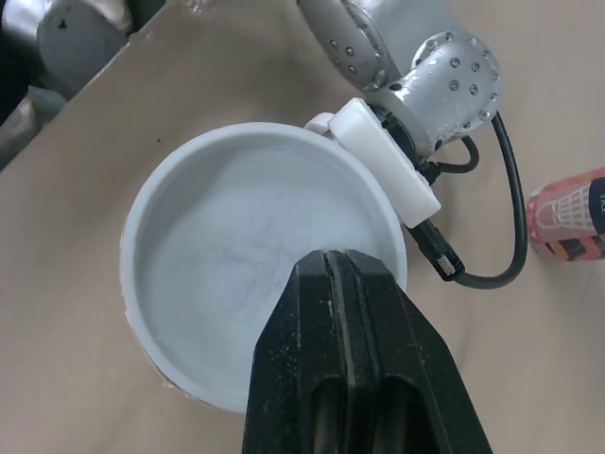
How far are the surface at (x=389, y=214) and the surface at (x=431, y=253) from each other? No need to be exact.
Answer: That's roughly 8cm.
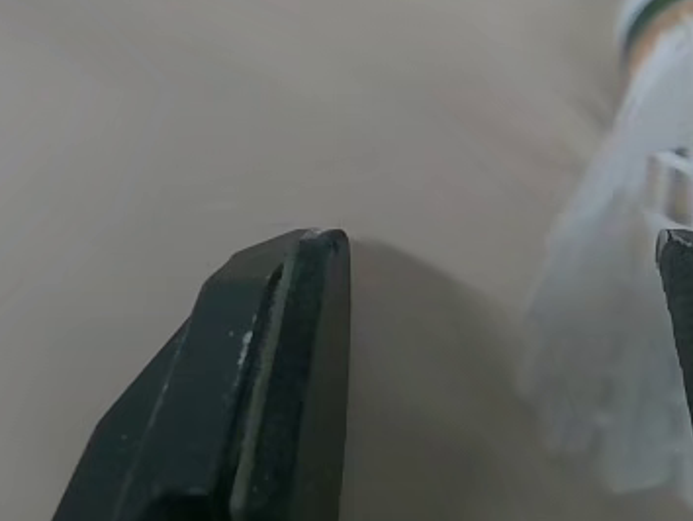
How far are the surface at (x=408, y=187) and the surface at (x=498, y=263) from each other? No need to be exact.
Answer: That's roughly 2cm.
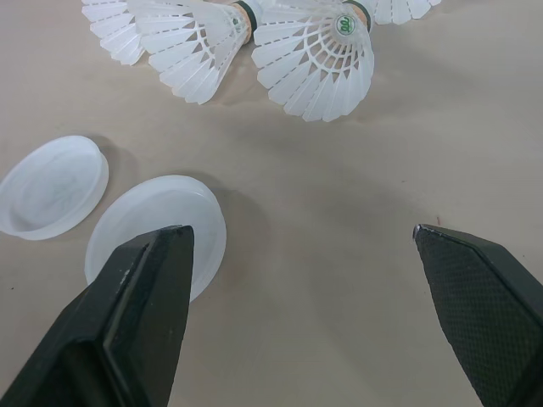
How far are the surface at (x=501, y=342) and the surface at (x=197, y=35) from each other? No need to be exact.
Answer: That's roughly 23cm.
